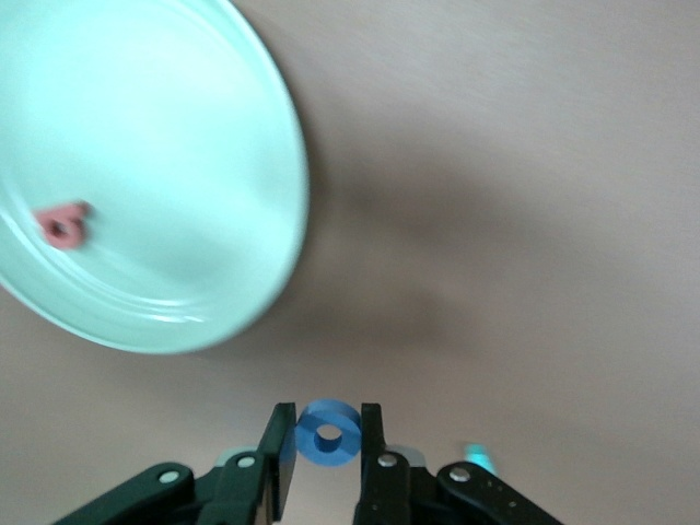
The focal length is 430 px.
40cm: is the spot at x=319, y=408 farther than that from the camera? Answer yes or no.
No
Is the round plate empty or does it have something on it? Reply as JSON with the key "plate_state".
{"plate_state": "has something on it"}
How far would I have to move to get from the spot at x=319, y=408 to the spot at x=540, y=191 in a straight line? Report lengths in cm.
Approx. 14.1cm
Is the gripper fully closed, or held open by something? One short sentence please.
It's held partly open, with its fingers gripping a blue ring-shaped piece.
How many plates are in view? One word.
One
Where along the depth axis is the green plate at x=257, y=142, counting from the camera? Report lengths in cm.
Approx. 20.4cm
So how far is the spot at x=328, y=141 from the green plate at x=257, y=142? Report lengths in cm.
Approx. 3.4cm
